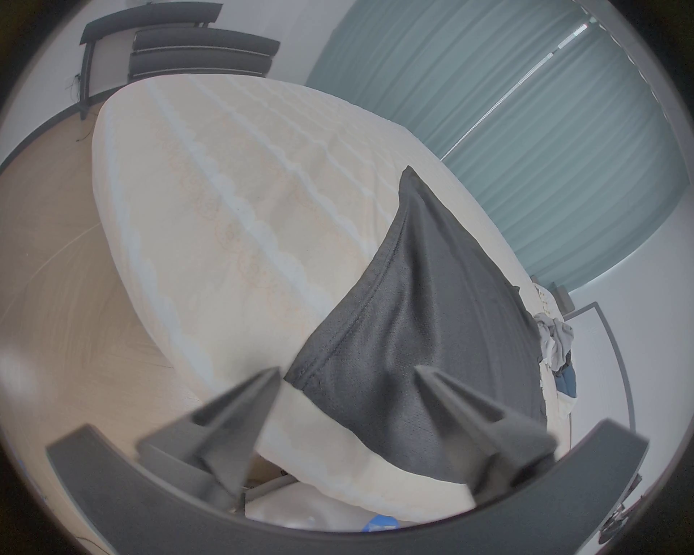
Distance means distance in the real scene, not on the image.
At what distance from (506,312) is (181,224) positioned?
461 mm

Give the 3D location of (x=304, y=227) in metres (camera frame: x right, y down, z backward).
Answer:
(-0.031, -0.039, -0.140)

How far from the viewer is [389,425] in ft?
0.32

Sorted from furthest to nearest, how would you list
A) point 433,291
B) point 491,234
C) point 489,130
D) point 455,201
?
1. point 489,130
2. point 491,234
3. point 455,201
4. point 433,291

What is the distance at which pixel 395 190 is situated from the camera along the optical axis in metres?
0.27

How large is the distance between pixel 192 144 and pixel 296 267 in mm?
153

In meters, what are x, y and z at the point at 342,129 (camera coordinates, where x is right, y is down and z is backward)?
(-0.006, -0.291, -0.307)

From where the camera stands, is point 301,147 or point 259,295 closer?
point 259,295

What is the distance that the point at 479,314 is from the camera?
21.8 cm

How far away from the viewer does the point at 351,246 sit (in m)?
0.16

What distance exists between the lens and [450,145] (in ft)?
3.90

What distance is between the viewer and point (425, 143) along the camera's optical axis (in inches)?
50.87

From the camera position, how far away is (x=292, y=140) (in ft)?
0.63

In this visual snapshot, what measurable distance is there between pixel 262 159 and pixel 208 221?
0.09 metres

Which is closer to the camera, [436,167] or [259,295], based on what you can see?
[259,295]

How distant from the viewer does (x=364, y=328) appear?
0.398 feet

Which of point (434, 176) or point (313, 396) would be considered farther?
point (434, 176)

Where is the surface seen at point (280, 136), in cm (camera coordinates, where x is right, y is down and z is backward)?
(-7.8, -16.9, -18.5)

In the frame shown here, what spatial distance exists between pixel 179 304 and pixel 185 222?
5.2 cm

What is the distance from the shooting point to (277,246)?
12.0cm

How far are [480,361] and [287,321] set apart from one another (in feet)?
0.73

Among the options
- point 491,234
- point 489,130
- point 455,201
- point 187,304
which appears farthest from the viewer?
point 489,130

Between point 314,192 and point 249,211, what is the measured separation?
0.07 metres
